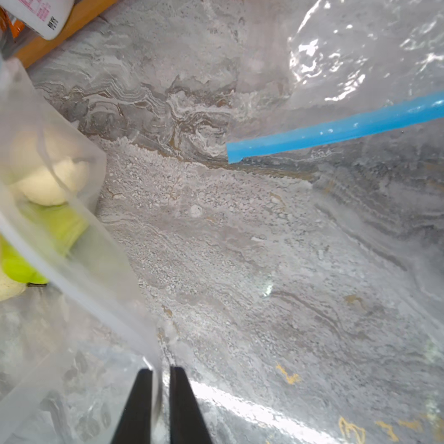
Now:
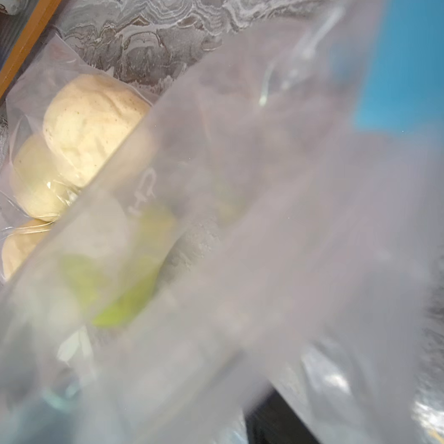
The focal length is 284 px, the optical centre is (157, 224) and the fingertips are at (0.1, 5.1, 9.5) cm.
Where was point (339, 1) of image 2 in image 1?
[231, 118]
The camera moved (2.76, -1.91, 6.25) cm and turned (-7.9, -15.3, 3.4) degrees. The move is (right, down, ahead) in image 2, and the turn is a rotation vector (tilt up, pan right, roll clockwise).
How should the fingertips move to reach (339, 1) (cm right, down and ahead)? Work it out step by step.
Same point in image 1: (231, 118)
Lens distortion: small
Corrected for the turn = (231, 118) rotated by (7.9, 15.3, -3.4) degrees = (320, 47)
Shift in y = 47 - 1 = 46 px
Pixels from centre = 47 - 224 = -177 px
Depth = (focal length * move down - pixels from centre * move ahead) / shift = (284 * (-1.91) - (-177) * 6.25) / 46 = (-542.44 - (-1106.25)) / 46 = 563.81 / 46 = 12.3 cm
Right of the camera ≈ 7.9 cm
Down from the camera ≈ -9.0 cm
From the fingertips = (right, down, depth) - fingertips = (7.9, -9.0, 12.3) - (0.1, 5.1, 9.5) = (7.8, -14.1, 2.8) cm
Between the fingers? no
